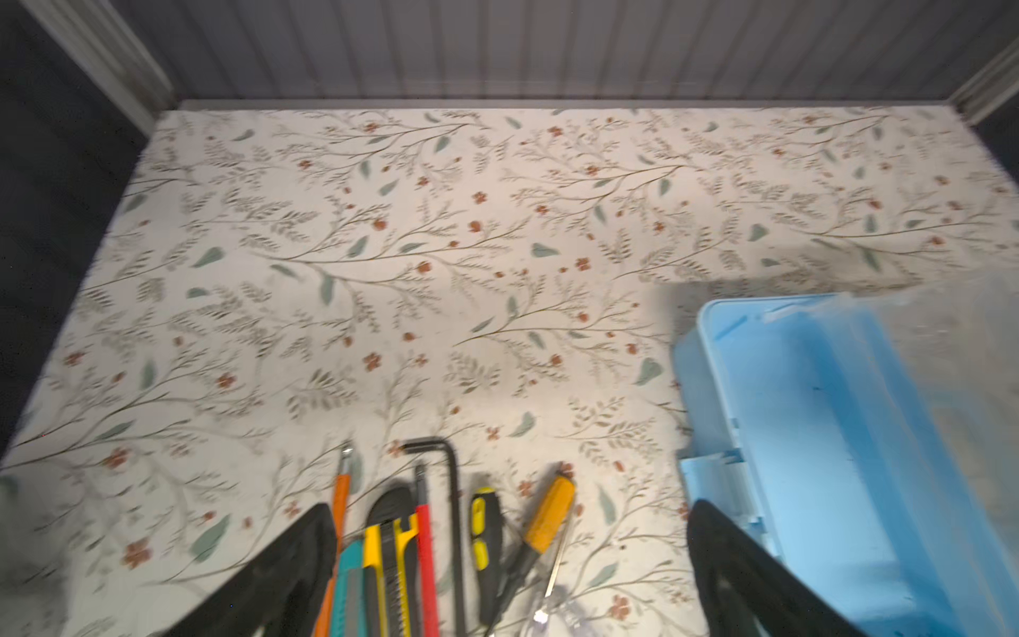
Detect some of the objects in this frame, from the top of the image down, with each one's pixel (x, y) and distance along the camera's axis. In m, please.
blue plastic box: [811, 433]; 0.329 m
orange pencil: [342, 487]; 0.285 m
small black yellow screwdriver: [556, 504]; 0.278 m
yellow black utility knife: [485, 525]; 0.268 m
yellow black utility knife: [390, 557]; 0.260 m
red pencil: [429, 600]; 0.258 m
teal plastic tool: [348, 618]; 0.253 m

